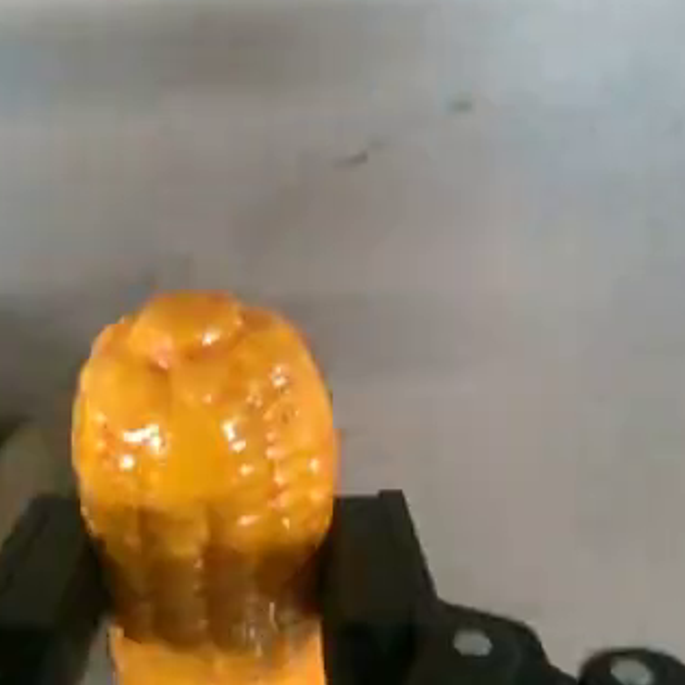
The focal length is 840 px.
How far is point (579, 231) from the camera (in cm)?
26.8
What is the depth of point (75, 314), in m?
0.30
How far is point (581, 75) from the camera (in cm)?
25.5
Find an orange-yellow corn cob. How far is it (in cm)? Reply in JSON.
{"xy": [203, 407], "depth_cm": 11.5}
